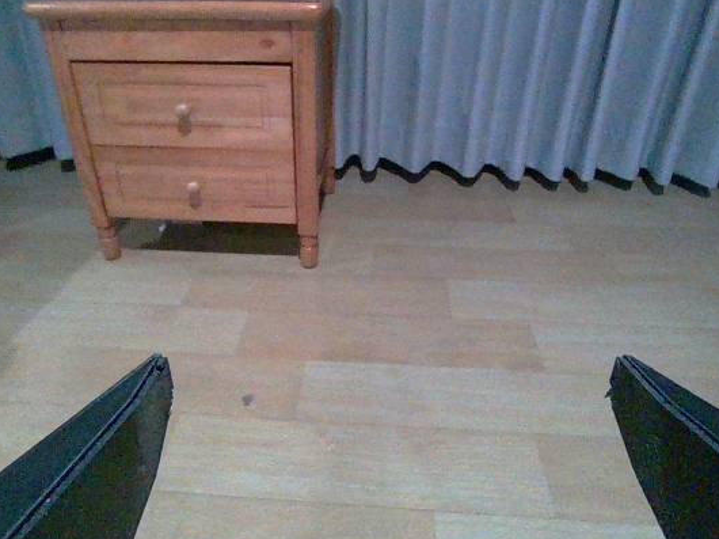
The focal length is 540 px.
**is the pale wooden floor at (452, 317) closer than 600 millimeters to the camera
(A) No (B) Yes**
A

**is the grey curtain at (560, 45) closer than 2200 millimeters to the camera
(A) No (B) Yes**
B

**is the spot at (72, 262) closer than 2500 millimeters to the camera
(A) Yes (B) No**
A

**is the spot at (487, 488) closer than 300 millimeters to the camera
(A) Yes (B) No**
B

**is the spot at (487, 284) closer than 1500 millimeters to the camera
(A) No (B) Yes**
B

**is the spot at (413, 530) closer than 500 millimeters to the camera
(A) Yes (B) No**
B

